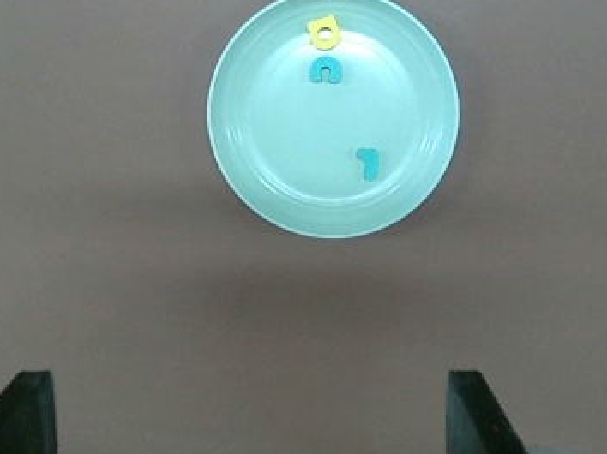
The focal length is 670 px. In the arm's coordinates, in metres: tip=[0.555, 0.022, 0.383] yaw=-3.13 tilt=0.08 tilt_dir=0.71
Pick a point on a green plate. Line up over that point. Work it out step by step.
Green plate: at (333, 119)
Spot straight below the gripper: (313, 143)
Gap right in the picture: about 0.017 m
Gap up in the picture: about 0.020 m
Picture right, in the arm's axes = (cos(yaw), sin(yaw)) = (cos(-3.13), sin(-3.13)) = (-1.000, -0.012)
Picture up, in the arm's axes = (-sin(yaw), cos(yaw)) = (0.012, -1.000)
Move = gap right * picture right + gap up * picture up = 0.017 * (-1.000, -0.012) + 0.020 * (0.012, -1.000) = (-0.017, -0.020) m
New position = tip + move = (0.555, 0.022) + (-0.017, -0.020) = (0.538, 0.002) m
Length of the move = sqrt((-0.017)^2 + (-0.020)^2) = 0.026 m
Lined up before the move (within 0.02 m)? 0.026 >= 0.02, so no
